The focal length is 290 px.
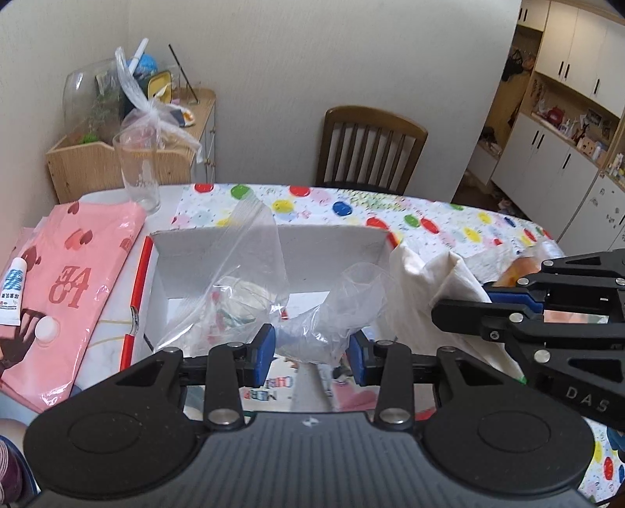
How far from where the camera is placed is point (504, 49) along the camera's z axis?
88.0 cm

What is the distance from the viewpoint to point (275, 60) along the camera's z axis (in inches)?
34.90

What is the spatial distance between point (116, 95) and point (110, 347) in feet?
1.911

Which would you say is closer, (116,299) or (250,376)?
(250,376)

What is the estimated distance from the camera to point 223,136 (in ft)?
3.502

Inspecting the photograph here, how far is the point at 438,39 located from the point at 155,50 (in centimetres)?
111.0

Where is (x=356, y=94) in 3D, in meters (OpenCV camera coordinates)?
(0.188, -0.666, 1.034)

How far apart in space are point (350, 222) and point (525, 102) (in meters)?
2.711

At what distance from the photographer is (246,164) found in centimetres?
118.0

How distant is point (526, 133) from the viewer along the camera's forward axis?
1893 millimetres

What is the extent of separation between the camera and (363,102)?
1.065 m

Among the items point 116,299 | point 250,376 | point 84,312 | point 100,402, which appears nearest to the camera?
point 100,402

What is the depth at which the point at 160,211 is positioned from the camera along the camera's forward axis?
1.523 feet

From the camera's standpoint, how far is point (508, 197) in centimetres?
231.8

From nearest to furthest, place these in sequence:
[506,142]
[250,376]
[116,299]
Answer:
[250,376], [116,299], [506,142]

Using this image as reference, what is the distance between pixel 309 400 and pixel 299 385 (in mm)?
20

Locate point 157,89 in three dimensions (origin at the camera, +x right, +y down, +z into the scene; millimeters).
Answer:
(-439, -493, 653)

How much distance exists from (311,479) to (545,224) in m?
2.702

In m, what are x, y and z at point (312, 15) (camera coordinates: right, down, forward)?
(0.011, -0.877, 0.773)

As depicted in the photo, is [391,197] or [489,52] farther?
[489,52]

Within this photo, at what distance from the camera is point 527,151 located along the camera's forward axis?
192.1 centimetres

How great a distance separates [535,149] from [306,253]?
2.635 m

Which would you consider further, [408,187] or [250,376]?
[408,187]
